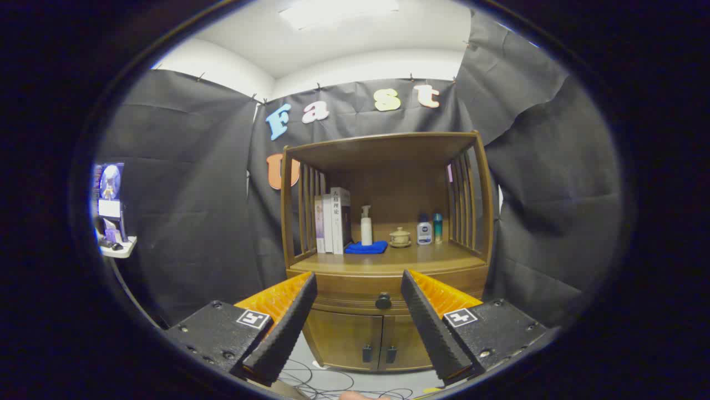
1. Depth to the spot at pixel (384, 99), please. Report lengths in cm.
113.5
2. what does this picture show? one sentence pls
A fisheye view of a gripper in front of a wooden cabinet with books, bottles and a blue cloth on its open shelf.
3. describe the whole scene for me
Two gripper fingers with orange inner parts point toward a wooden cabinet with an open shelf, a drawer and doors below. The shelf holds books, a white pump bottle, a folded blue cloth, a small lidded pot and a couple of other bottles. Black sheets hang around the area, with colorful letters stuck on the back one.
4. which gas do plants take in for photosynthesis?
Carbon dioxide
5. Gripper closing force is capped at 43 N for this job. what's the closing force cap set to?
43 N
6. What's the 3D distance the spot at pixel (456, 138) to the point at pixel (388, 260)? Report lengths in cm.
44.7
